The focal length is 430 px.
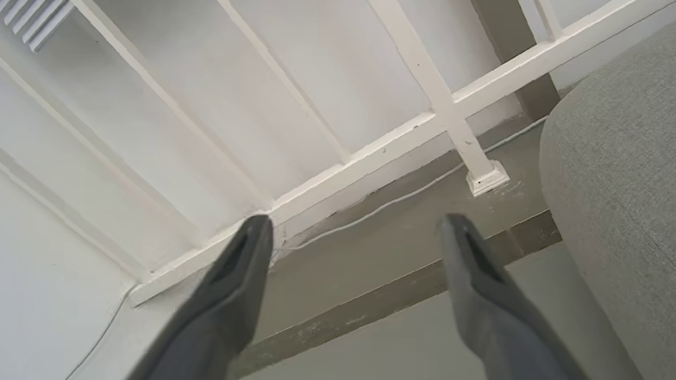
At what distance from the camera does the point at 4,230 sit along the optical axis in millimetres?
885

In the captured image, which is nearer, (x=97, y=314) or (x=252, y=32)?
(x=252, y=32)

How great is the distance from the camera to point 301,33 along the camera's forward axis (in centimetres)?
92.2

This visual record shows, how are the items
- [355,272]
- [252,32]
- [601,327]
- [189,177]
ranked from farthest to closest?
1. [189,177]
2. [355,272]
3. [252,32]
4. [601,327]

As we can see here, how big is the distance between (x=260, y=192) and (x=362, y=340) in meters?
0.35

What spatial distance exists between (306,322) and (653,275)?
0.67 metres

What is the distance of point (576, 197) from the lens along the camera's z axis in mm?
348

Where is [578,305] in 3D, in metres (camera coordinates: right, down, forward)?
(0.342, 0.164, 0.591)

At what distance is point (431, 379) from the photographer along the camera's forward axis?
2.129 feet

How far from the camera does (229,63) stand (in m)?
0.96

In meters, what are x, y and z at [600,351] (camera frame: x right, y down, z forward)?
(0.334, 0.205, 0.526)

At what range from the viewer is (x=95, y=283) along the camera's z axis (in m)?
0.98

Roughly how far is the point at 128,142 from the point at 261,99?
345 mm

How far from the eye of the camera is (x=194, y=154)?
1064 millimetres

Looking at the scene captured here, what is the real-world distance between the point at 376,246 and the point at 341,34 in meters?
0.46

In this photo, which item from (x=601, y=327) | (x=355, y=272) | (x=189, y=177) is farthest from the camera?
(x=189, y=177)

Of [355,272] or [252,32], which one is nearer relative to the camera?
[252,32]

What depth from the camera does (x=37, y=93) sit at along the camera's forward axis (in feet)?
2.56

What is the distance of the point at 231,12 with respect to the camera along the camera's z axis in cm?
67.8

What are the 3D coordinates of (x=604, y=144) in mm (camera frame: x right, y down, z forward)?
(210, -36, 329)

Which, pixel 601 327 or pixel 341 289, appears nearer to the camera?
pixel 601 327

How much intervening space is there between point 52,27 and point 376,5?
0.59 m

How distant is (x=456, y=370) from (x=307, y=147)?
622 millimetres
